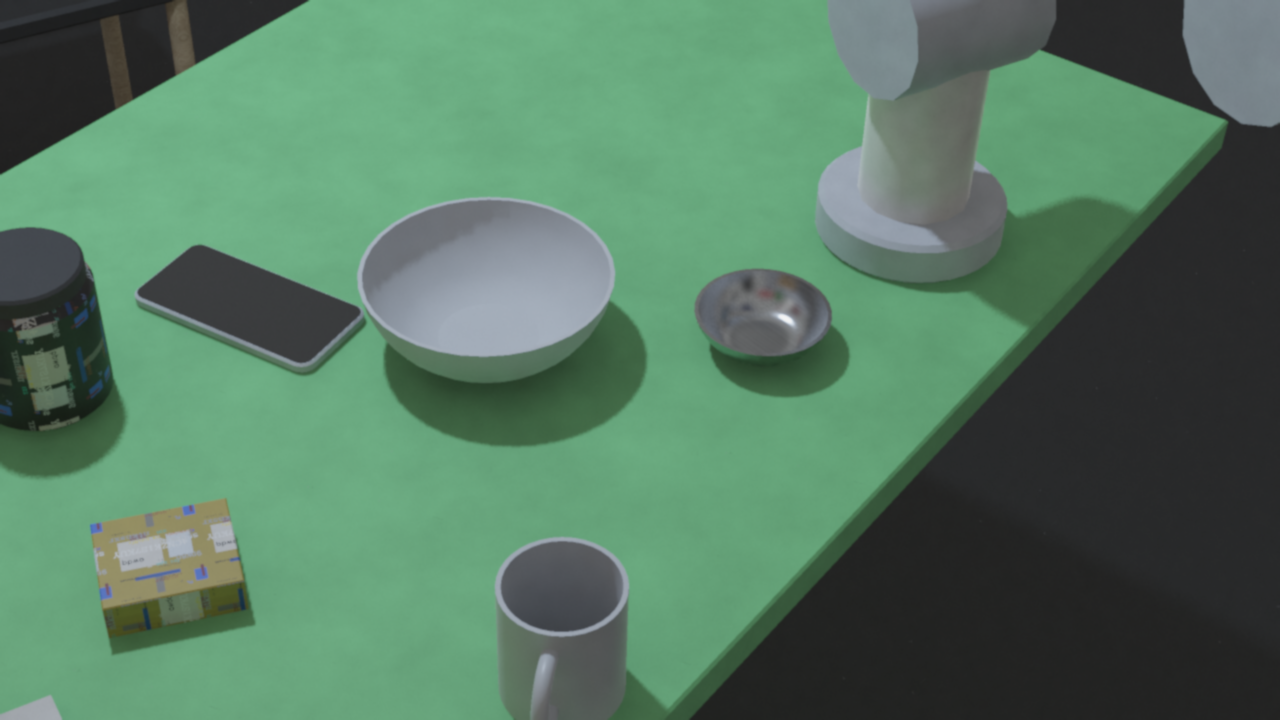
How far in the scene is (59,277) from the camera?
1234 mm

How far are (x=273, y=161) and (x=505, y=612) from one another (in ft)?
1.933

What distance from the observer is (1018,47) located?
53.02 inches

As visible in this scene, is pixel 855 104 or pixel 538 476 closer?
pixel 538 476

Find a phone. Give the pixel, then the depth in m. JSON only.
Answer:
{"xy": [250, 307], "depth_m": 1.378}

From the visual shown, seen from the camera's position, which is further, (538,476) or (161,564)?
(538,476)

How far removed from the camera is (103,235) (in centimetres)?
145.1

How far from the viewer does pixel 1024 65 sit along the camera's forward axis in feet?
5.463

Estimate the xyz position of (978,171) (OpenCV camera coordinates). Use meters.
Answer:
(0.258, -0.144, 1.483)

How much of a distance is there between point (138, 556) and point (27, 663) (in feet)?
0.289

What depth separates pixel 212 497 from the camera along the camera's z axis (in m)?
1.245

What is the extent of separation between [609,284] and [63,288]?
14.07 inches

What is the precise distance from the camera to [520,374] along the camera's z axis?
1.295 meters

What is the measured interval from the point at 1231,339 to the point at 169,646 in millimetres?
1972

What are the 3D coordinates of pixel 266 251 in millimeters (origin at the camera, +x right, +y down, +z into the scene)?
(-277, -80, 1441)

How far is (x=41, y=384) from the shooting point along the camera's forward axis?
49.43 inches

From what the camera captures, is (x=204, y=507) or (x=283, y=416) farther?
(x=283, y=416)

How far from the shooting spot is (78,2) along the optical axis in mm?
2493
